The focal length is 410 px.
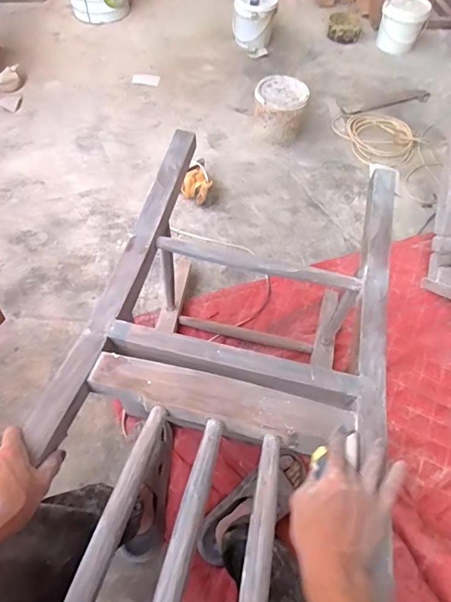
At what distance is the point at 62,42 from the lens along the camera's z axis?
186.2 centimetres

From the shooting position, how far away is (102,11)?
191.6 cm

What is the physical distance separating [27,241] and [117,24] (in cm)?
128.2

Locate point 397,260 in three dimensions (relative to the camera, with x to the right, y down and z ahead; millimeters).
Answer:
(551, -128, 1311)

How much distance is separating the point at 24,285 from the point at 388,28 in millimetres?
1895

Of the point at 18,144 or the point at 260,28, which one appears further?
the point at 260,28

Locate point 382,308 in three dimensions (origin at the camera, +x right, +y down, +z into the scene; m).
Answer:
(0.247, 0.012, 0.647)

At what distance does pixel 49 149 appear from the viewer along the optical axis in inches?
60.30

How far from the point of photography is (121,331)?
2.008 ft

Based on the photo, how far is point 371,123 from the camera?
65.67 inches

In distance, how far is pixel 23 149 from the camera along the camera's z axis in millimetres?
1542

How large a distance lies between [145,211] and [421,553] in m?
0.93

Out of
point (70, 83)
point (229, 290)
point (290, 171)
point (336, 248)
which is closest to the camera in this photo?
point (229, 290)

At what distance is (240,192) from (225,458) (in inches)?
35.45

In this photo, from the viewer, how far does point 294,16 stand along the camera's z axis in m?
2.01

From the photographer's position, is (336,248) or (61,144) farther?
(61,144)

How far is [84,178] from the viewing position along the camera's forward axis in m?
1.46

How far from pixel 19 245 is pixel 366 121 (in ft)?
4.59

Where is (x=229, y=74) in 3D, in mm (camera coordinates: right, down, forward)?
(16, -923, 1674)

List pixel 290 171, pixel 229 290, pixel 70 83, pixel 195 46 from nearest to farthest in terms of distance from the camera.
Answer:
pixel 229 290
pixel 290 171
pixel 70 83
pixel 195 46

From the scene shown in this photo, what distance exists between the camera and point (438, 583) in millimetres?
881

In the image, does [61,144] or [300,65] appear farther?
[300,65]

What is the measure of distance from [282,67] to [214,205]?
0.89m
